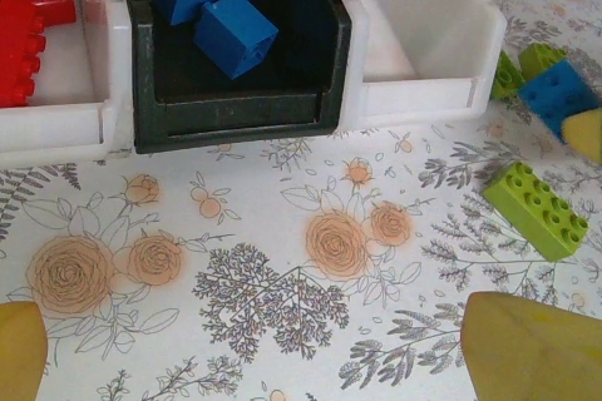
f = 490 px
Counting everything to the gripper's right as seen by the camera, is the blue square brick at column 556, row 95 one of the things counted? -> yes
Would denying that the green brick at column 522, row 198 is to the left of the small blue lego at column 235, row 35 be a mistake? -> no
If a cursor that belongs on the small blue lego at column 235, row 35 sat on the blue square brick at column 556, row 95 instead, which way would it be off, right or left? -> right
Which side edge of the image is the green brick at column 522, row 198 close to, right or left? -> right
Suppose you tipped the photo onto its side so its top edge faced right. Which of the blue square brick at column 556, row 95 or the green brick at column 522, row 198 would sit nearer the left edge? -> the green brick
